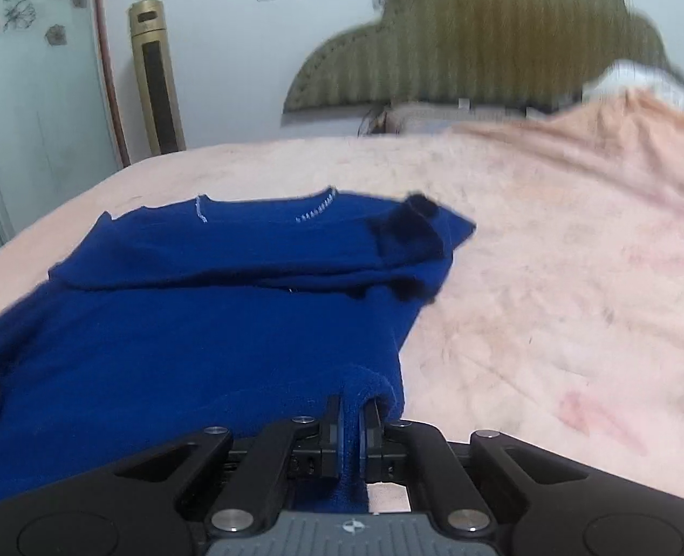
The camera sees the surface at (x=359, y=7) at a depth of 1.3m.
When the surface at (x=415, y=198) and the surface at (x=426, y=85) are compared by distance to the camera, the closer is the surface at (x=415, y=198).
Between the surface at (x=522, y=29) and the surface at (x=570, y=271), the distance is 1.5m.
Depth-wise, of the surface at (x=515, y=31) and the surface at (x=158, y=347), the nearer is the surface at (x=158, y=347).
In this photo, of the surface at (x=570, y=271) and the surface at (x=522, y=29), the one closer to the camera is the surface at (x=570, y=271).
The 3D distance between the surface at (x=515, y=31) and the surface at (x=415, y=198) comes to 1.5m.
